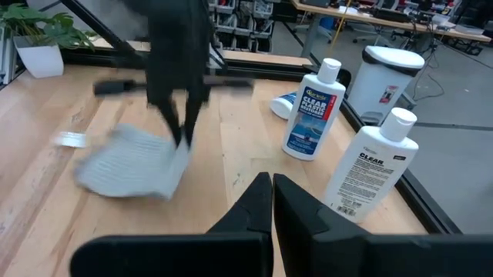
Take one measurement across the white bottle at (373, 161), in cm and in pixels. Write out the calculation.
Actual size ≈ 7.3 cm
Edge pixels: (349, 145), (398, 178)
Size in the image = √((398 − 349)² + (178 − 145)²) = 59 px
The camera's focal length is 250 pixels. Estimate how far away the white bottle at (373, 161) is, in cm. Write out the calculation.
Depth = focal length × actual size ÷ size in the image = 250 × 7.3 ÷ 59 = 30.9 cm
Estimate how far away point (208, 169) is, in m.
0.407
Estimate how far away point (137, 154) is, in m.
0.406
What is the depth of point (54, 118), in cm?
44.4
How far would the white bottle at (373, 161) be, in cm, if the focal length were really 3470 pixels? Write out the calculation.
Depth = focal length × actual size ÷ size in the image = 3470 × 7.3 ÷ 59 = 429.3 cm
